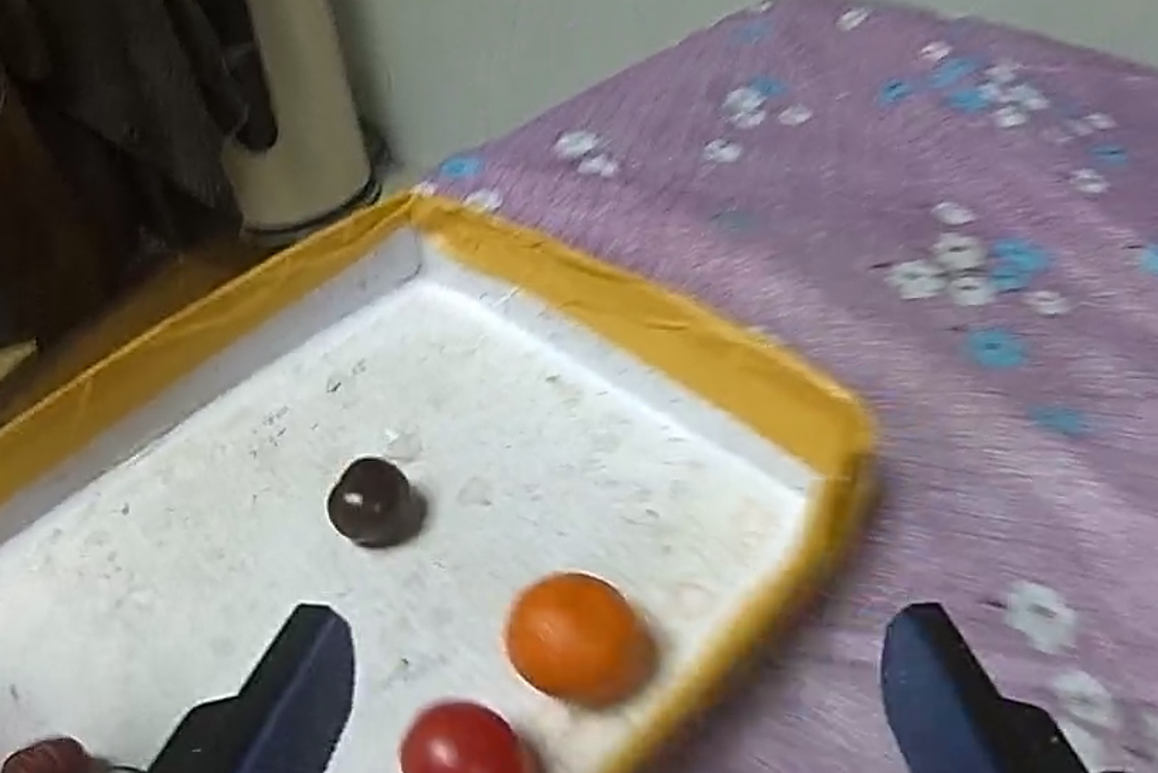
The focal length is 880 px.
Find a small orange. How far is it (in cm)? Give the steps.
Position in the image: (580, 646)
Edge pixels: (530, 586), (623, 698)
Size in the image = √((623 − 530)² + (698 − 586)²) = 146 px
Real size ≈ 3.6 cm
Distance = focal length × real size ÷ size in the image = 880 × 3.6 ÷ 146 = 21.7 cm
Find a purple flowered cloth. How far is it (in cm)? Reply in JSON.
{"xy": [1147, 332], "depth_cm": 30.3}
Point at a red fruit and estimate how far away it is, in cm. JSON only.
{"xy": [469, 768], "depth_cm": 18.0}
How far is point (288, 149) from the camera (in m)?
1.768
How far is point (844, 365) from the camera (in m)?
0.303
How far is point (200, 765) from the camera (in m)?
0.077
